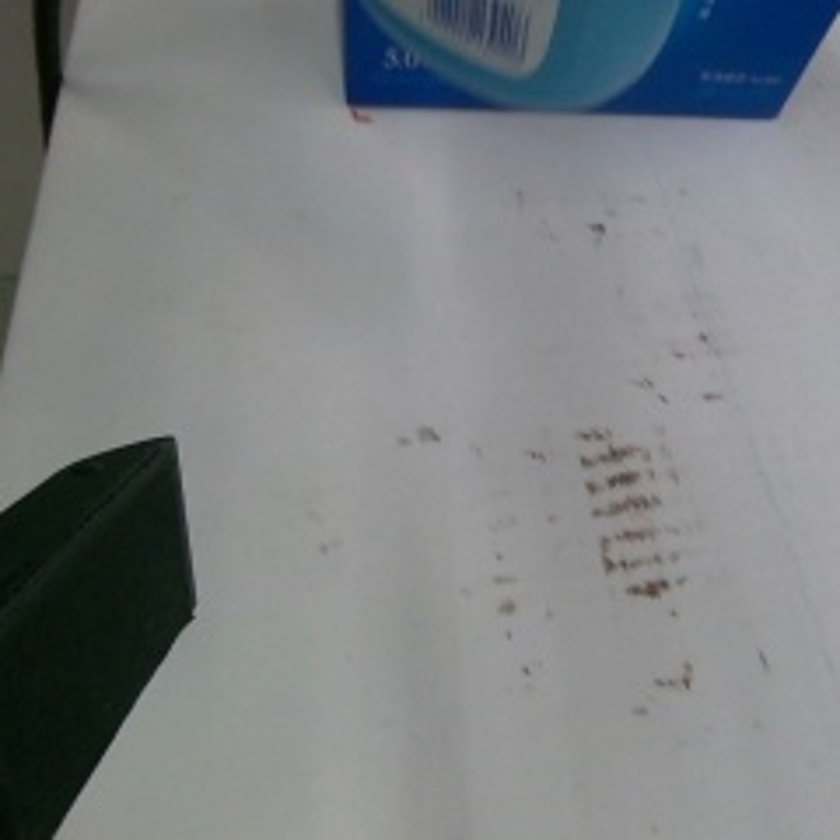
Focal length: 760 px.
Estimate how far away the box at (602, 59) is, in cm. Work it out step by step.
Real size ~ 24.4 cm
Opposite edges: (344, 59), (810, 59)
Apparent size = 810 - 344 = 466 px
Depth = focal length * real size / apparent size = 760 * 24.4 / 466 = 39.8 cm
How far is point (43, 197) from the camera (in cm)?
33.9
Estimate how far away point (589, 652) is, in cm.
26.9
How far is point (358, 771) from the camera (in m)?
0.240
